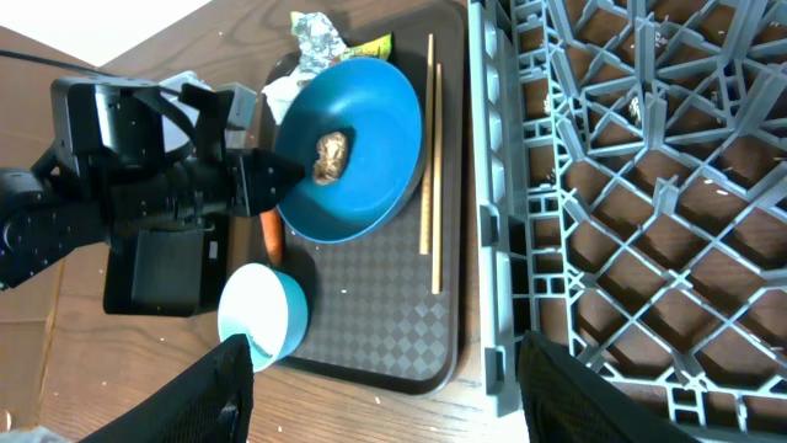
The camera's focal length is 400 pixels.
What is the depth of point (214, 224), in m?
0.556
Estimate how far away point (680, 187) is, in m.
0.287
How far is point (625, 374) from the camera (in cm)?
29.1
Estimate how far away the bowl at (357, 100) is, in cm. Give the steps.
True size ≈ 19.4 cm
Edge pixels: (343, 61), (354, 237)
Size in pixels = sqrt((354 - 343)^2 + (237 - 61)^2) = 176 px
Depth = focal length * true size / size in pixels = 400 * 19.4 / 176 = 44.1 cm
